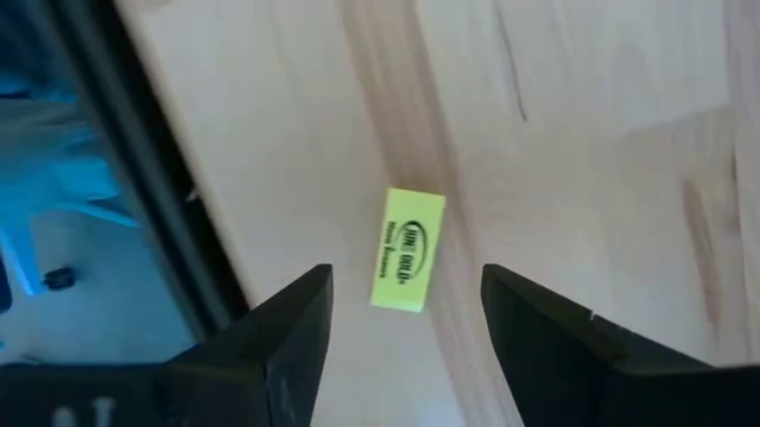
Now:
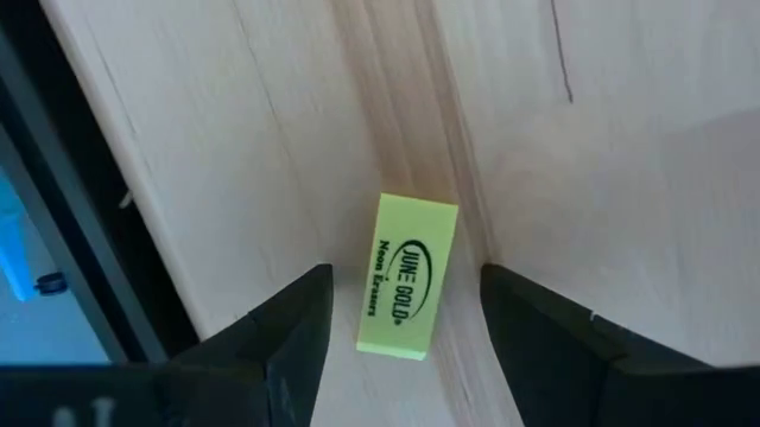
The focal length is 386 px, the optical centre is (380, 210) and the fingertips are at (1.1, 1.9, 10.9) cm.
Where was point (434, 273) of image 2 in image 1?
[428, 245]
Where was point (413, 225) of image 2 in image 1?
[413, 210]
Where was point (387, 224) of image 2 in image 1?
[394, 210]
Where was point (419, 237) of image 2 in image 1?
[417, 219]
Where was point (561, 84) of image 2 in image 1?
[517, 107]
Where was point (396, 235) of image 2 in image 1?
[400, 217]
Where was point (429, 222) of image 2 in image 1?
[424, 208]
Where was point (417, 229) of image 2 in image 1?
[415, 213]
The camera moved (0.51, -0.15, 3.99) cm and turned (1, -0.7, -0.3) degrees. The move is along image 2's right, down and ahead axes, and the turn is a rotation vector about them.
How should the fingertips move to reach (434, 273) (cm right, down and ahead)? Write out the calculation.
In image 1: (428, 245)
Lens distortion: small
Corrected for the turn = (428, 245) rotated by (-1, 0.7, 0.3) degrees = (433, 252)
Disparity in y = 252 − 273 = -21 px
Pixels from centre = 252 − 210 = 42 px
Depth = (focal length × move down − pixels from centre × move ahead) ÷ disparity = (386 × (-0.15) − 42 × 3.99) ÷ (-21) = (-57.9 − 167.58) ÷ (-21) = -225.48 ÷ (-21) = 10.7 cm
Right of the camera = (x − centre x) × depth ÷ focal length = (434 − 380) × 10.7 ÷ 386 = 1.5 cm
Down from the camera = (y − centre y) × depth ÷ focal length = (273 − 210) × 10.7 ÷ 386 = 1.7 cm
From the fingertips = (right, down, depth) − fingertips = (1.5, 1.7, 10.7) − (1.1, 1.9, 10.9) = (0.4, -0.2, -0.2) cm
Between the fingers? yes
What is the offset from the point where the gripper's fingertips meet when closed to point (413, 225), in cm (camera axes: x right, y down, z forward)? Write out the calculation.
In image 1: (413, 210)
Lens distortion: small
Corrected for the turn = (413, 210) rotated by (-1, 0.7, 0.3) degrees = (418, 217)
Disparity in y = 217 − 225 = -8 px, too small to triangulate
Estimated depth ≈ 9.8 cm
Right of the camera = (x − centre x) × depth ÷ focal length = (413 − 380) × 9.8 ÷ 386 = 0.8 cm
Down from the camera = (y − centre y) × depth ÷ focal length = (225 − 210) × 9.8 ÷ 386 = 0.4 cm
From the fingertips = (right, down, depth) − fingertips = (0.8, 0.4, 9.8) − (1.1, 1.9, 10.9) = (-0.3, -1.5, -1.1) cm
Between the fingers? maybe
